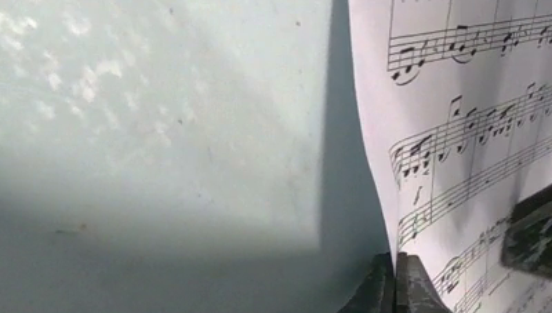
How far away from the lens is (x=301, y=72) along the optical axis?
105 millimetres

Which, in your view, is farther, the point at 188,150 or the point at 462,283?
the point at 462,283

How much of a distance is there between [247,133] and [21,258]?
0.037 m

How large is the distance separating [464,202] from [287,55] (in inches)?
3.15

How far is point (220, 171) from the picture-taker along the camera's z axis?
101 mm

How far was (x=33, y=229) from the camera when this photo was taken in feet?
0.273

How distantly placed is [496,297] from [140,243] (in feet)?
0.490

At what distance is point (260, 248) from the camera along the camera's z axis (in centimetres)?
11.3

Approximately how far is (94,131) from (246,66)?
2.5cm

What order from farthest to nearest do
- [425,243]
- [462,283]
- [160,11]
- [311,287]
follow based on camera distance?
[462,283] → [425,243] → [311,287] → [160,11]

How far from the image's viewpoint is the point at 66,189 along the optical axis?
84mm

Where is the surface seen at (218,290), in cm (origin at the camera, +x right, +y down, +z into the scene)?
(-1.0, 2.4, 11.0)

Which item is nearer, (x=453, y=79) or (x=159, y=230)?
(x=159, y=230)

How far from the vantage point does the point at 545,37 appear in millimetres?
160

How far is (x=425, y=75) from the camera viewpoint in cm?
12.4

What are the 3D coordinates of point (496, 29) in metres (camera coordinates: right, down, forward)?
(0.054, -0.031, 0.139)

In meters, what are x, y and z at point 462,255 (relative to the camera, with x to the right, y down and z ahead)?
(0.056, 0.029, 0.168)

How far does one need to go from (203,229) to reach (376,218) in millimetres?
46

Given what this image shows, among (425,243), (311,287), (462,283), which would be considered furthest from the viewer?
(462,283)

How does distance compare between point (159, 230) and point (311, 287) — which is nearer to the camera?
point (159, 230)

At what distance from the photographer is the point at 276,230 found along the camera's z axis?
0.376 ft

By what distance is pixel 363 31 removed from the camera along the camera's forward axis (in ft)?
0.354

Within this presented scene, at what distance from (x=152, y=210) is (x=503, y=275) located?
14.8cm
